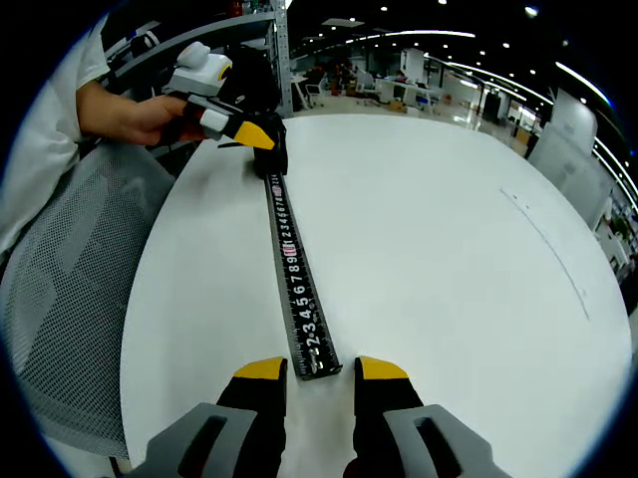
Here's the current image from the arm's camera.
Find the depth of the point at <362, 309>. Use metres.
The point at <362, 309> sits about 0.15 m away.

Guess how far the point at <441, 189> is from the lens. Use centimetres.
About 25 cm from the camera.

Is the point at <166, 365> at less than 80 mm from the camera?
no

